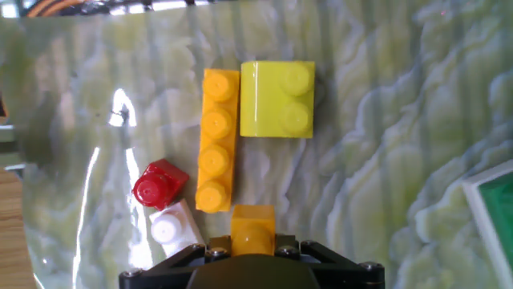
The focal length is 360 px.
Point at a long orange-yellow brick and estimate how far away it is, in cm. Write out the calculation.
Location: (216, 140)
Edge pixels: (213, 212), (222, 70)
Span in the image = sqrt((222 - 213)**2 + (212 - 70)**2) = 142 px
Real span ~ 11.9 cm
Depth = focal length * real span / span in the image = 360 * 11.9 / 142 = 30.2 cm
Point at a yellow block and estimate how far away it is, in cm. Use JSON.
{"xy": [277, 99], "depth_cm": 29.7}
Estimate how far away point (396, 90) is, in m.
0.333
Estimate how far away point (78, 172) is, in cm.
34.3
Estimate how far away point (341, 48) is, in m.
0.332
